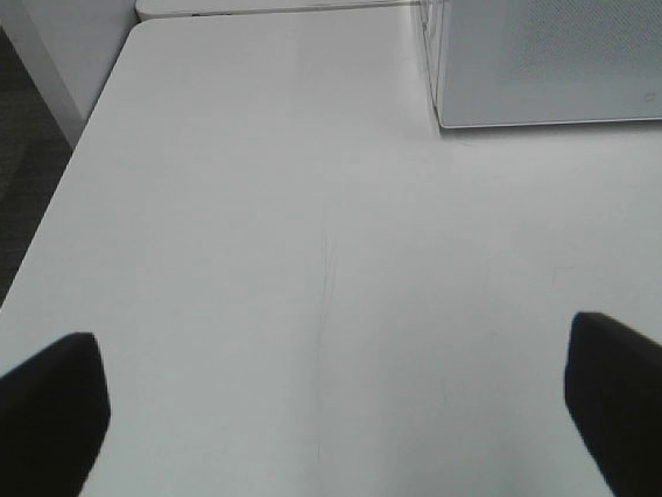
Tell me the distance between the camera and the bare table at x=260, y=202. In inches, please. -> 20.0 inches
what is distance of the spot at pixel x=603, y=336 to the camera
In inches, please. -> 4.2 inches
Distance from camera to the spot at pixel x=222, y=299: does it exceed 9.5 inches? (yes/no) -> Yes
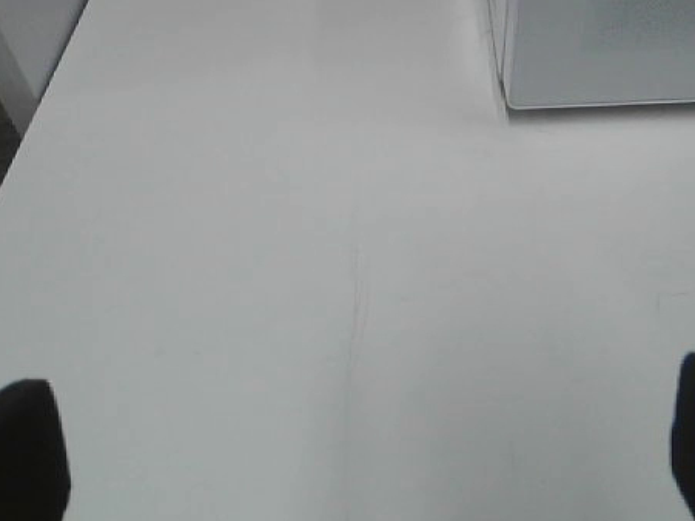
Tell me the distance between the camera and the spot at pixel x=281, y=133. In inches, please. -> 21.9 inches
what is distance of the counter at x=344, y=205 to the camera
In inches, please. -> 19.8 inches
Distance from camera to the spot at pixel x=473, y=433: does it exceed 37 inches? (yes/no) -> No
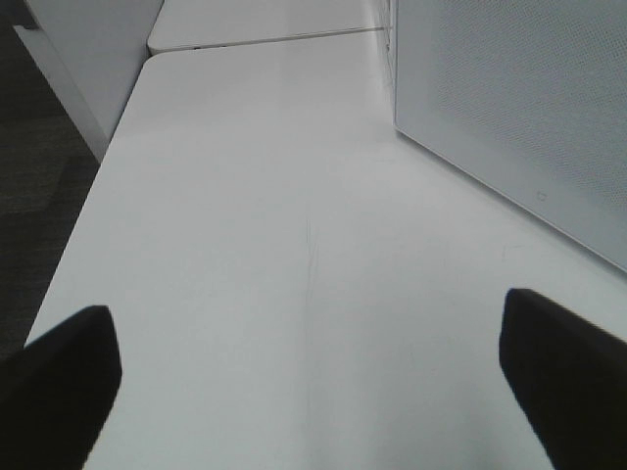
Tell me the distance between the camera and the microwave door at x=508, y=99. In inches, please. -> 15.2 inches
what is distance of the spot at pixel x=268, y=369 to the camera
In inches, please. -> 15.3 inches
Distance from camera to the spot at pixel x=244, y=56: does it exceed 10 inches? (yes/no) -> Yes
